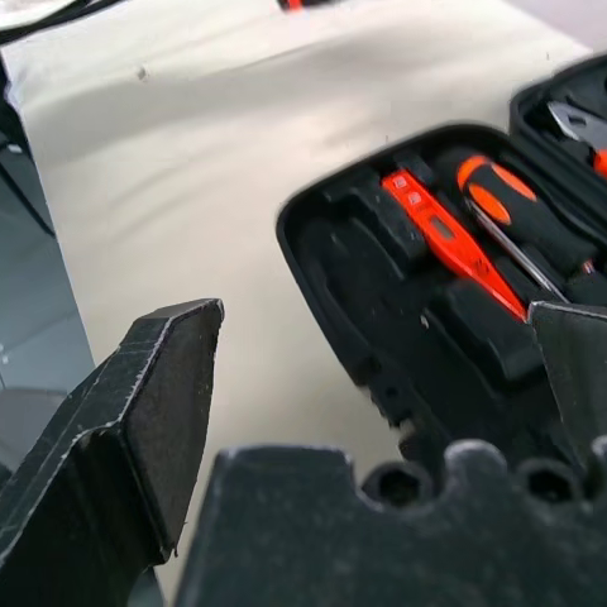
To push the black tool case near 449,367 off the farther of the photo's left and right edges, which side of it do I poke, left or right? right
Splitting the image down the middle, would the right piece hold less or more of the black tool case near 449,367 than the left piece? more
